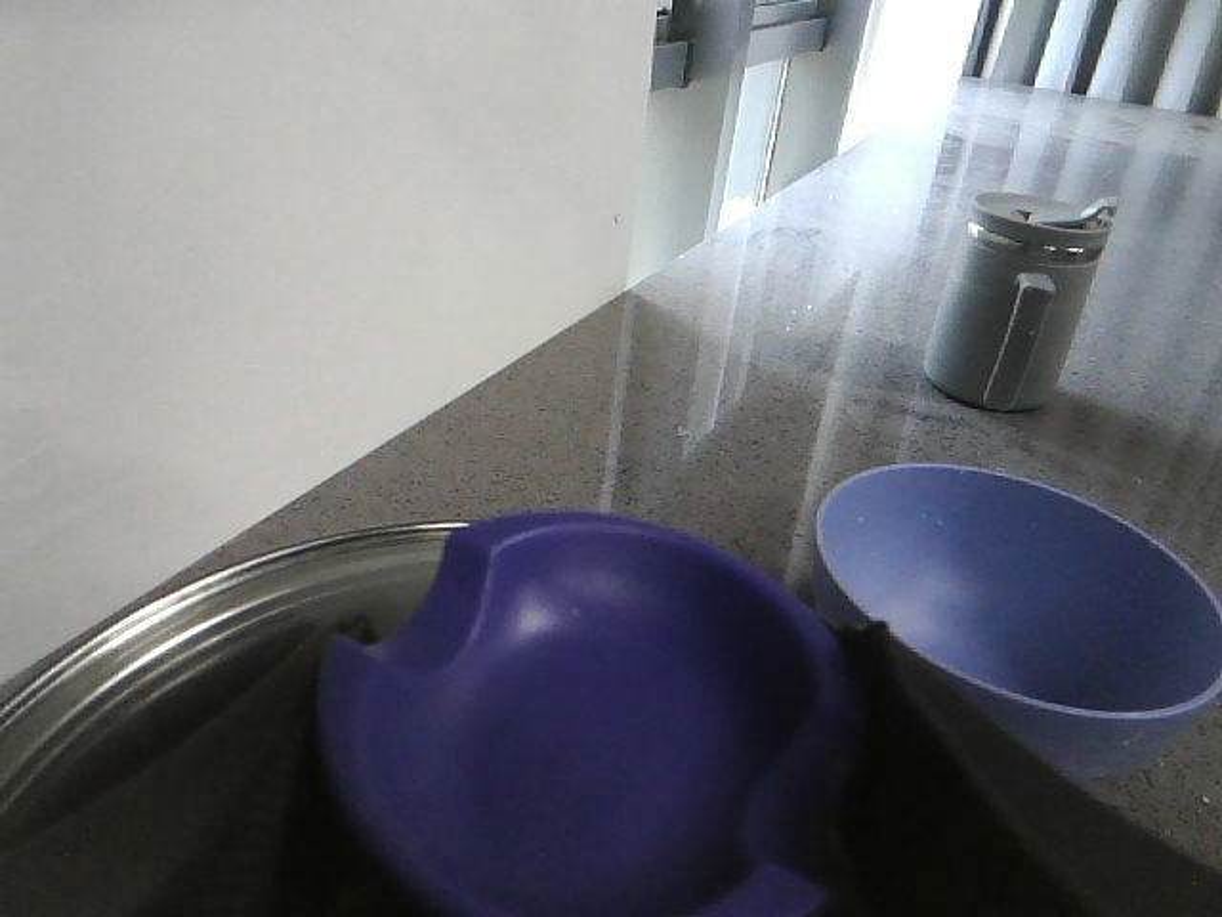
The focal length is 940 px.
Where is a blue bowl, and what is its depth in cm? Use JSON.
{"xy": [604, 726], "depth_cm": 10.1}
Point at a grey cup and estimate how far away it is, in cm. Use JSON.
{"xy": [1028, 258], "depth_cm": 57.2}
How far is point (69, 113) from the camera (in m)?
0.292
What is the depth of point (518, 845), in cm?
8.8
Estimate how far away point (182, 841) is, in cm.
6.5
